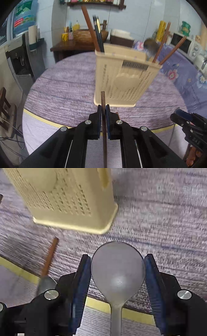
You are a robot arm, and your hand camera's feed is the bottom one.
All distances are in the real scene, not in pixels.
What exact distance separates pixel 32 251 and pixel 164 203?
0.205m

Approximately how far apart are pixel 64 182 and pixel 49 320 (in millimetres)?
159

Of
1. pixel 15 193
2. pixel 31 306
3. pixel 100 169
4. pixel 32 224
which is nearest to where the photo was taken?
pixel 31 306

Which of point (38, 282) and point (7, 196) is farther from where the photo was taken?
point (7, 196)

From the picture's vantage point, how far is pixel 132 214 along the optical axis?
0.855 ft

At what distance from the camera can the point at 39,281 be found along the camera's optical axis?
8.17 inches

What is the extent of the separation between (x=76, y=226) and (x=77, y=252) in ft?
0.133

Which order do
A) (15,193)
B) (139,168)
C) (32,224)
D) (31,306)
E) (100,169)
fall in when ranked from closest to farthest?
(31,306)
(100,169)
(32,224)
(139,168)
(15,193)

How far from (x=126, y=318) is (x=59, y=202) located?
6.17 inches

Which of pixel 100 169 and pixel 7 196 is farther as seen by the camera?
pixel 7 196

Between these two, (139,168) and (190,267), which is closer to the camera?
(190,267)

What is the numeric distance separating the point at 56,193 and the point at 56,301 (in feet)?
0.538

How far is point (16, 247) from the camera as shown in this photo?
0.880ft

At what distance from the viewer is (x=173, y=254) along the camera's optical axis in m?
0.212

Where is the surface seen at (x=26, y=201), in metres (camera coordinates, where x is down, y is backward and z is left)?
(-0.069, -0.251, 0.113)

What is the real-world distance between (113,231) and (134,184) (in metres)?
0.104

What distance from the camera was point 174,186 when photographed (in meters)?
0.274

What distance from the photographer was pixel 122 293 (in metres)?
0.123

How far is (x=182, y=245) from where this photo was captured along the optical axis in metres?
0.216

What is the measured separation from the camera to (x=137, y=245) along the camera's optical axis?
0.758ft

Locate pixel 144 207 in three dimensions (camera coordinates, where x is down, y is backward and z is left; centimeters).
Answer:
(-6.3, -26.2, -6.0)

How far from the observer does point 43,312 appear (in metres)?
0.072

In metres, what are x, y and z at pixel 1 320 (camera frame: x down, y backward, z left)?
(0.030, -0.065, 0.041)
